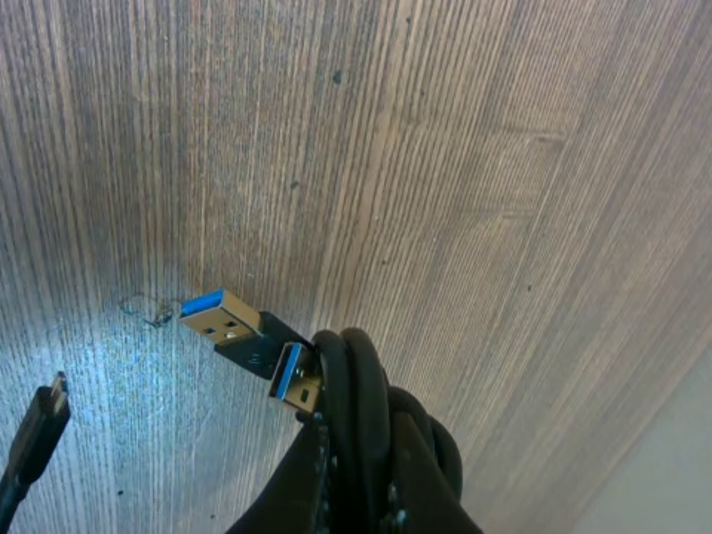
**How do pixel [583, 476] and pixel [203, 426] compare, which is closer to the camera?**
pixel [203, 426]

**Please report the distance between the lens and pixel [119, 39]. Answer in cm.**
12.1

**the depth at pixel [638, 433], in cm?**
46.8

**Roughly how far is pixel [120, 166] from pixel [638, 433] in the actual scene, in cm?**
51.7

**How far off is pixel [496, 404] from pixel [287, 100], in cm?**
24.3

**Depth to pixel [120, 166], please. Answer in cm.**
13.8

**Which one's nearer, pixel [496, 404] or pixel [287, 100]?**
pixel [287, 100]

